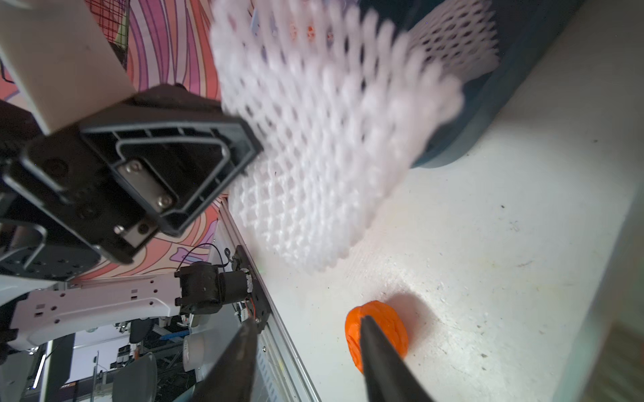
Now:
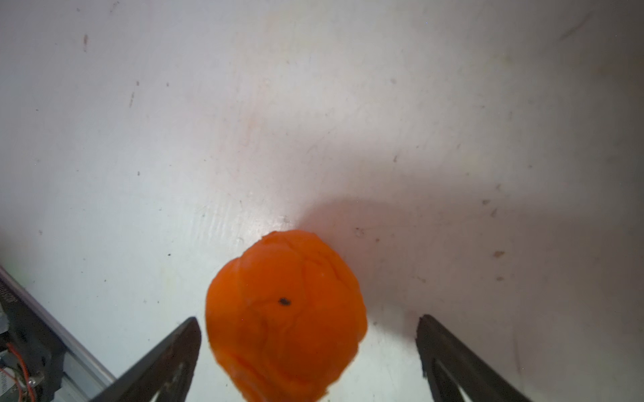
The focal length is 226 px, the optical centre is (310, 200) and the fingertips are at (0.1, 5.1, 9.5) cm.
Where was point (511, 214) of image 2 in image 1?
[490, 337]
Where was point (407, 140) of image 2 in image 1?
[444, 282]
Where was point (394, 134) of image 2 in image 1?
[439, 277]
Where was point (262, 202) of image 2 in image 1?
[374, 282]
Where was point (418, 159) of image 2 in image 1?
[448, 293]
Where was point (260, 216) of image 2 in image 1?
[373, 287]
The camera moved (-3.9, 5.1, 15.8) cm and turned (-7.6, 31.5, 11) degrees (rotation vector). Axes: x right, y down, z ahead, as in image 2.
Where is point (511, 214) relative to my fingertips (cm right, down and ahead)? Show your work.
In image 1: (490, 337)
Lens distortion: small
Corrected for the turn = (490, 337) rotated by (7.6, -31.5, -11) degrees = (347, 257)
Shift in x = 347 − 511 = -164 px
Pixels from centre = 347 − 310 = 37 px
Depth = (focal length × move right − pixels from centre × move ahead) / shift = (226 × (-3.9) − 37 × 15.8) / (-164) = (-881.4 − 584.6) / (-164) = -1466 / (-164) = 8.9 cm
Right of the camera = (x − centre x) × depth / focal length = (511 − 310) × 8.9 / 226 = 7.9 cm
Down from the camera = (y − centre y) × depth / focal length = (214 − 200) × 8.9 / 226 = 0.6 cm
From the fingertips = (right, down, depth) − fingertips = (7.9, 0.6, 8.9) − (0.1, 5.1, 9.5) = (7.8, -4.5, -0.6) cm
Between the fingers? no
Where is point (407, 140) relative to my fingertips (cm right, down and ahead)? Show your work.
In image 1: (444, 282)
Lens distortion: small
Corrected for the turn = (444, 282) rotated by (7.6, -31.5, -11) degrees = (313, 228)
Shift in x = 313 − 407 = -94 px
Pixels from centre = 313 − 310 = 3 px
Depth = (focal length × move right − pixels from centre × move ahead) / shift = (226 × (-3.9) − 3 × 15.8) / (-94) = (-881.4 − 47.4) / (-94) = -928.8 / (-94) = 9.9 cm
Right of the camera = (x − centre x) × depth / focal length = (407 − 310) × 9.9 / 226 = 4.2 cm
Down from the camera = (y − centre y) × depth / focal length = (140 − 200) × 9.9 / 226 = -2.6 cm
From the fingertips = (right, down, depth) − fingertips = (4.2, -2.6, 9.9) − (0.1, 5.1, 9.5) = (4.1, -7.7, 0.4) cm
Between the fingers? no
